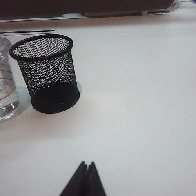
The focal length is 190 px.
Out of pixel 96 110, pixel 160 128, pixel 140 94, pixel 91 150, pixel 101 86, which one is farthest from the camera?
pixel 101 86

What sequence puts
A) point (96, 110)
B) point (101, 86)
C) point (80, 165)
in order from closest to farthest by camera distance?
1. point (80, 165)
2. point (96, 110)
3. point (101, 86)

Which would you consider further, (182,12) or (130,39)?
(182,12)

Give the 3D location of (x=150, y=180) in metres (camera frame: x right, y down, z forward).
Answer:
(0.058, 0.092, 0.205)

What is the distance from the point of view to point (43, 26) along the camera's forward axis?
0.658 meters

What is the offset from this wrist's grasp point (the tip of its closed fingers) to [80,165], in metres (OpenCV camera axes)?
(-0.014, 0.037, 0.109)

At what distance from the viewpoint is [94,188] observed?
7.9 centimetres

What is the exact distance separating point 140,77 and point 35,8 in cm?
54.3

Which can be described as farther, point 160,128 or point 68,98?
point 68,98

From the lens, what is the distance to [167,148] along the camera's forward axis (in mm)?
236

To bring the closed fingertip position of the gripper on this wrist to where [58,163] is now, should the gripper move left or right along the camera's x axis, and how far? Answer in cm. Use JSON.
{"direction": "left", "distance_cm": 4.4}

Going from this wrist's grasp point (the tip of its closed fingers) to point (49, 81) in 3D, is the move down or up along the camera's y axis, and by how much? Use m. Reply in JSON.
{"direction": "up", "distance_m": 0.060}

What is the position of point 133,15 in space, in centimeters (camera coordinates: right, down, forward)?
(13.8, -32.0, 72.0)

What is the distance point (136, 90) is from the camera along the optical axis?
0.338 metres

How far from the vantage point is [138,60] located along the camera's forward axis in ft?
1.403

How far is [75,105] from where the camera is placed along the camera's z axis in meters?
0.315

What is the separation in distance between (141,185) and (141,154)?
0.128 feet

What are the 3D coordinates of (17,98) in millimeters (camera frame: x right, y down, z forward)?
(-129, 1, 304)

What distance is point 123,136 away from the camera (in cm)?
25.6

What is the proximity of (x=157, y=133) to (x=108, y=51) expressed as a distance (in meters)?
0.284

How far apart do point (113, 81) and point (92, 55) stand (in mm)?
133

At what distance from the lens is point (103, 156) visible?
234 mm

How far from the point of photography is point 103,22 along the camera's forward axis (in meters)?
0.670

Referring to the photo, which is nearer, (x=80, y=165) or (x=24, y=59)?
(x=80, y=165)

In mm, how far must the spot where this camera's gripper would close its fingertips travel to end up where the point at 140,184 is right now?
132

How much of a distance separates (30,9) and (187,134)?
0.701m

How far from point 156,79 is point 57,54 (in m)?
0.203
